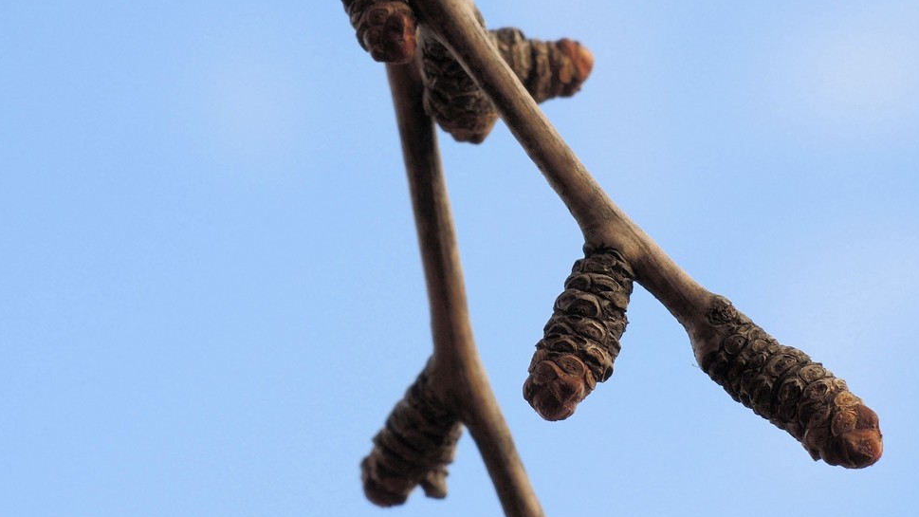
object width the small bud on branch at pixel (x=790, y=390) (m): 0.008
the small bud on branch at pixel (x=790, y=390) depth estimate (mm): 228
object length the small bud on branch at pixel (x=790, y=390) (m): 0.024
